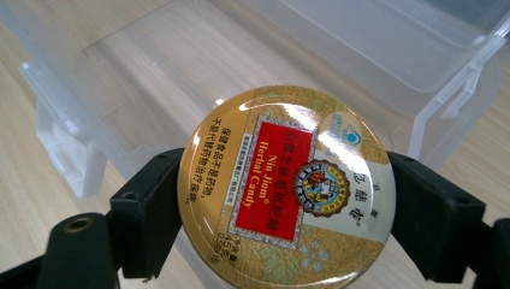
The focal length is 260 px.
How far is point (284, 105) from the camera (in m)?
0.077
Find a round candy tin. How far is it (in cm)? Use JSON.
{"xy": [288, 182], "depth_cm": 7.0}
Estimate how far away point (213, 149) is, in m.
0.073
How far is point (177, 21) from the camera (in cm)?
30.4
